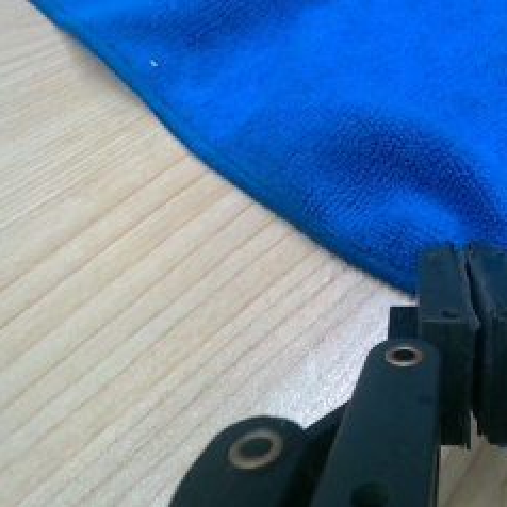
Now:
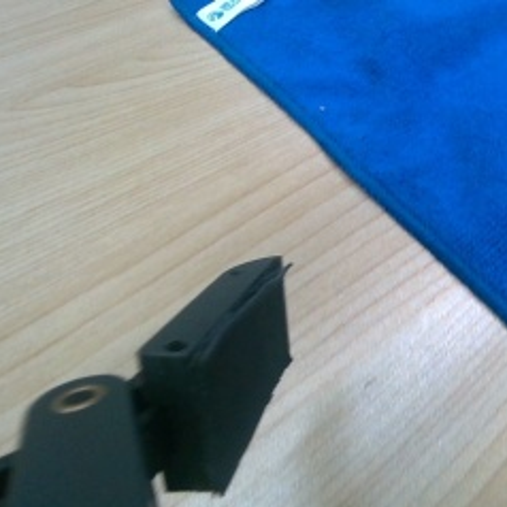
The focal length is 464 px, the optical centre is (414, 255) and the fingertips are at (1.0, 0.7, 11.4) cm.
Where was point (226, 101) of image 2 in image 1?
[76, 98]
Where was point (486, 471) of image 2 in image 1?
out of view
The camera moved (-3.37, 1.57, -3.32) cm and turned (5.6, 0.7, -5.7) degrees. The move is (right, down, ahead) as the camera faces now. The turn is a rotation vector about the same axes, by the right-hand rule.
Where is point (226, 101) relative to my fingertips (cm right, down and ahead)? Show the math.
In image 1: (76, 98)
Lens distortion: small
Corrected for the turn = (76, 98) rotated by (-5.6, -0.7, 5.7) degrees = (93, 114)
Disparity in x = 93 - 226 = -133 px
Pixels from centre = 93 - 414 = -321 px
Depth = (focal length · move right - pixels from centre · move ahead) / disparity = (464 · (-3.37) - (-321) · (-3.32)) / (-133) = (-1563.68 - 1065.72) / (-133) = -2629.4 / (-133) = 19.8 cm
Right of the camera = (x - centre x) · depth / focal length = (226 - 414) · 19.8 / 464 = -8.0 cm
Down from the camera = (y - centre y) · depth / focal length = (101 - 255) · 19.8 / 464 = -6.6 cm
From the fingertips = (right, down, depth) - fingertips = (-8.0, -6.6, 19.8) - (1.0, 0.7, 11.4) = (-9.0, -7.3, 8.4) cm
If I closed now, would that point be between the fingertips? no
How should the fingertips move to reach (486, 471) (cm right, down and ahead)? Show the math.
In image 1: out of view, so can't triangulate
Depth ≈ 12.1 cm
Right of the camera = (x - centre x) · depth / focal length = (486 - 414) · 12.1 / 464 = 1.9 cm
Down from the camera = (y - centre y) · depth / focal length = (471 - 255) · 12.1 / 464 = 5.6 cm
From the fingertips = (right, down, depth) - fingertips = (1.9, 5.6, 12.1) - (1.0, 0.7, 11.4) = (0.9, 4.9, 0.7) cm
If I closed now, would that point be between the fingertips? no
